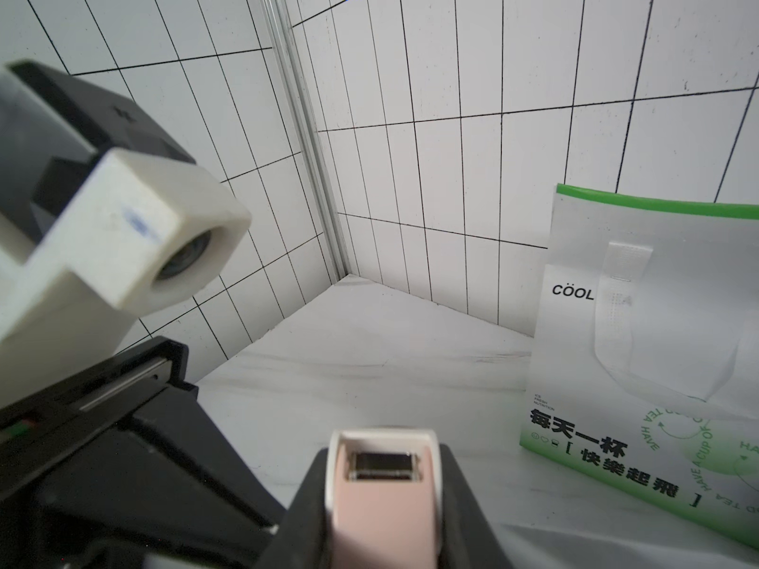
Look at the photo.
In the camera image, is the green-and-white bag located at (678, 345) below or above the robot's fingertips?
above
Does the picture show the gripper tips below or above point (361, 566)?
above
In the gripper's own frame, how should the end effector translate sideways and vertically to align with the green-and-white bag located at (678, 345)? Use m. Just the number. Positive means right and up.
+0.222, -0.057
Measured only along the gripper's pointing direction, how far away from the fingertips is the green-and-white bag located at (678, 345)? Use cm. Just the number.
13.4
